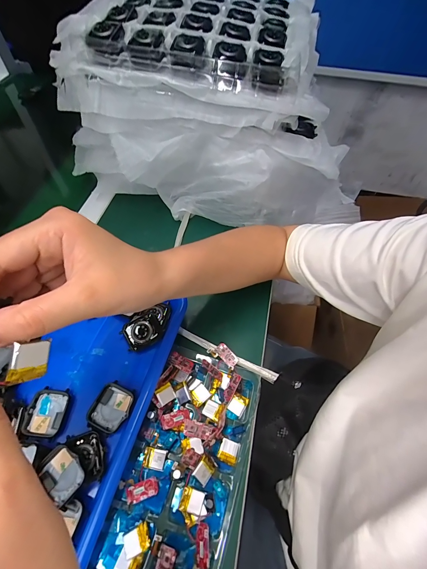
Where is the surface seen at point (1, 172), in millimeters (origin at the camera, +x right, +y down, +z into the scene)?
(-1153, -609, 1491)

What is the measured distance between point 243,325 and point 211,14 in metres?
0.404

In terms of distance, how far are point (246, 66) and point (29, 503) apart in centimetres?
39.2

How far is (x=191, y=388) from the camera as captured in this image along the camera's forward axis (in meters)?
0.303

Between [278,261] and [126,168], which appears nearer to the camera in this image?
[278,261]

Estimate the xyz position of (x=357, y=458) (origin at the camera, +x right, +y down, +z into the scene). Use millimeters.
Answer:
(134, 162, 255)

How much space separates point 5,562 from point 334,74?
106.0cm

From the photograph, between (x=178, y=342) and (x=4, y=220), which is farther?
(x=4, y=220)

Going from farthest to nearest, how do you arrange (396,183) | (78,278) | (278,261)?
(396,183)
(278,261)
(78,278)

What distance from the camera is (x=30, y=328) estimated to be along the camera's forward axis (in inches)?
5.27

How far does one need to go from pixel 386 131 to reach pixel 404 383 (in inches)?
40.00

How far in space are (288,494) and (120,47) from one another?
592mm

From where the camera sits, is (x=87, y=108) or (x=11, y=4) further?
(x=11, y=4)

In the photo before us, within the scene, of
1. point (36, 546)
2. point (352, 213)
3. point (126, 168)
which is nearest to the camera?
point (36, 546)

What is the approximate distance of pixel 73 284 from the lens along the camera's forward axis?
0.501 feet

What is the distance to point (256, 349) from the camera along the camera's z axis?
1.159ft

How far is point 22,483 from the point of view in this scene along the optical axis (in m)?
0.099

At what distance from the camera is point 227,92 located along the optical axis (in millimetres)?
316

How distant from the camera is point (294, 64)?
304mm

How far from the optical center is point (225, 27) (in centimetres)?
33.9

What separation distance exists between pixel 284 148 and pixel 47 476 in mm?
440

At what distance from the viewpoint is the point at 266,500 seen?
381mm

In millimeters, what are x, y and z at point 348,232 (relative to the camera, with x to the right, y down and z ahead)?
(134, -51, 273)
